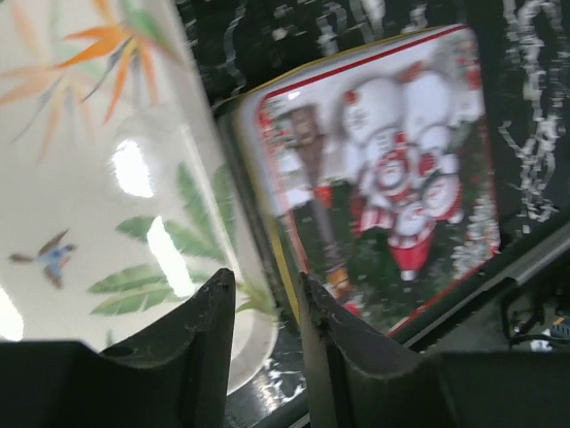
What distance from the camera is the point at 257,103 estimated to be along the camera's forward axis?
191 mm

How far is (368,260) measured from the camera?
0.797 feet

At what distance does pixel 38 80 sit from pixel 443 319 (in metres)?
0.39

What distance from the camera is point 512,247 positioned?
42.2 cm

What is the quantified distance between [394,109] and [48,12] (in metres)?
0.19

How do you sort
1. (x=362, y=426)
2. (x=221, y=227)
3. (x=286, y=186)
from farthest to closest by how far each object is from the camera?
(x=221, y=227), (x=286, y=186), (x=362, y=426)

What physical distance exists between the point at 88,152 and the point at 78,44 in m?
0.06

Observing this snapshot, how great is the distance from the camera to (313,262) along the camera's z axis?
221 mm

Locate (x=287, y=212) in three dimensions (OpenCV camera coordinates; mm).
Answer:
(1, 0, 208)

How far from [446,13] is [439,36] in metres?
0.10

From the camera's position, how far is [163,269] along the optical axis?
0.806 feet

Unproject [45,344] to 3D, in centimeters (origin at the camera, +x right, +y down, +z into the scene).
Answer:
(-2.2, 1.2, 3.5)

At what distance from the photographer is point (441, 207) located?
0.27 meters

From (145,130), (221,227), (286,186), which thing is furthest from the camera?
(221,227)

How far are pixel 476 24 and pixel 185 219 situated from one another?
290 mm

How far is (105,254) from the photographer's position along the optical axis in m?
0.23

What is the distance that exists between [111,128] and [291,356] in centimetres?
20.7

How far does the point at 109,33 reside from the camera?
0.703 feet

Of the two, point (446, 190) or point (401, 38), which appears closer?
point (401, 38)

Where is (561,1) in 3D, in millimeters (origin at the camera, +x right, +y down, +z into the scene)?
(258, -198, 387)

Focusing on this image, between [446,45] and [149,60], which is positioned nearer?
[149,60]

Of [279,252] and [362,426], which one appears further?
[279,252]

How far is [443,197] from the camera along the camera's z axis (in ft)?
0.88
